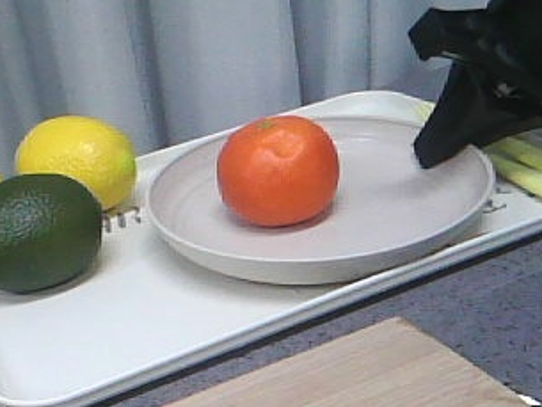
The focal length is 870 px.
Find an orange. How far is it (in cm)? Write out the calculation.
Position in the image: (276, 169)
Edge pixels: (217, 171), (338, 171)
Size in pixels = 338 - 217 = 121 px
Physical size ≈ 6.9 cm
Depth = focal length × physical size / size in pixels = 870 × 6.9 / 121 = 49.6 cm
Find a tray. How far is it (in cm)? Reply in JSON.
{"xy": [150, 315], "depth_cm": 46.2}
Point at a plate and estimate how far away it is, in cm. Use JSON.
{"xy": [398, 210], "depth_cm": 52.2}
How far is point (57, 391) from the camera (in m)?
0.413
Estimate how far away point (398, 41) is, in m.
0.741
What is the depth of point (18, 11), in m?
0.644
